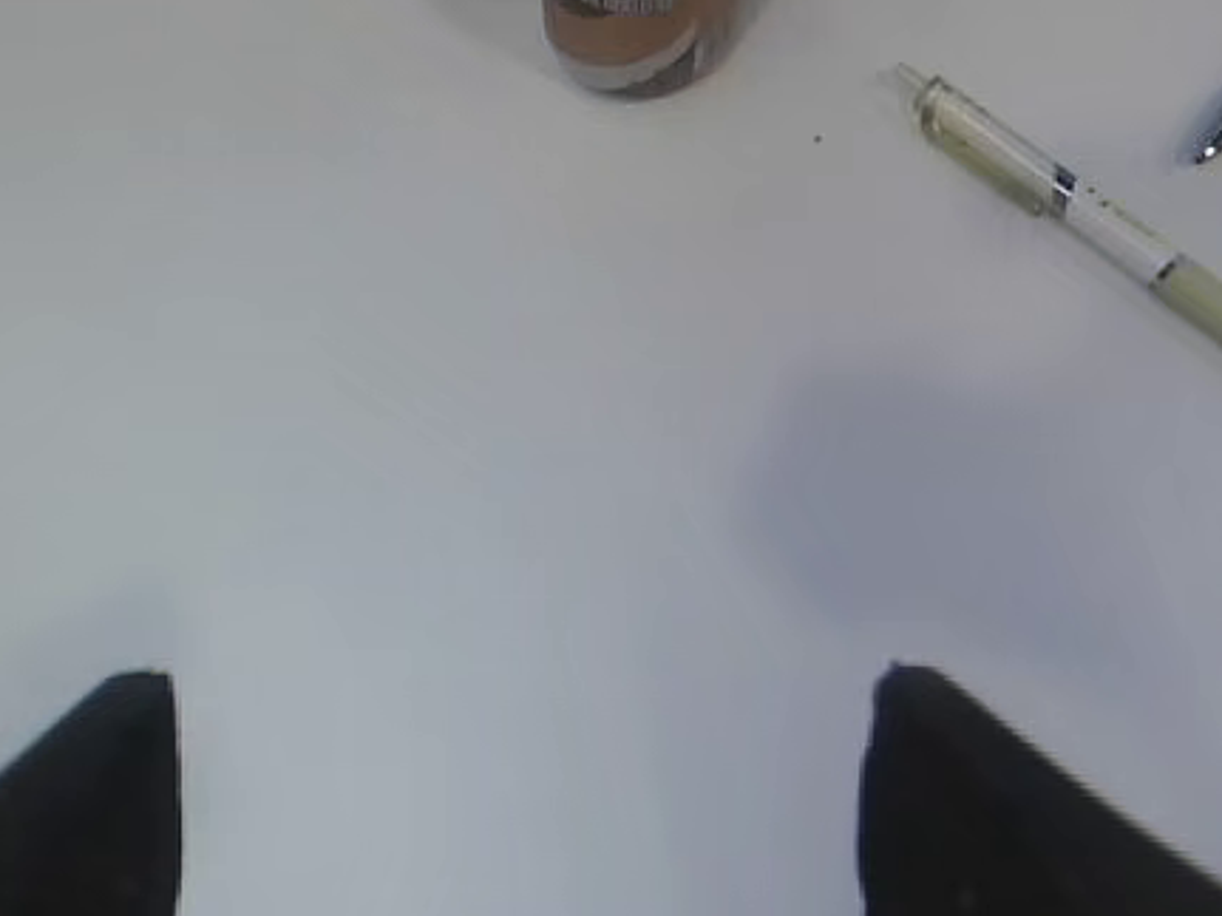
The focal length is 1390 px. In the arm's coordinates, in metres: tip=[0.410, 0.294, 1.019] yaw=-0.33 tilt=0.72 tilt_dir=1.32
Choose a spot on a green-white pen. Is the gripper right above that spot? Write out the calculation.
Green-white pen: pixel (954, 120)
Spot straight below the gripper: (574, 865)
Gap right in the image ~ 0.112 m
Gap up in the image ~ 0.203 m
Image right, in the arm's axes = (cos(yaw), sin(yaw)) = (cos(-0.33), sin(-0.33)) = (0.946, -0.324)
Image up, in the arm's axes = (-sin(yaw), cos(yaw)) = (0.324, 0.946)
Move = gap right * image right + gap up * image up = 0.112 * (0.946, -0.324) + 0.203 * (0.324, 0.946) = (0.172, 0.156) m
Target = tip + move = (0.410, 0.294) + (0.172, 0.156) = (0.582, 0.450) m
Length of the move = sqrt(0.172**2 + 0.156**2) = 0.232 m
Lined up (within 0.02 m)? 0.232 >= 0.02, so no
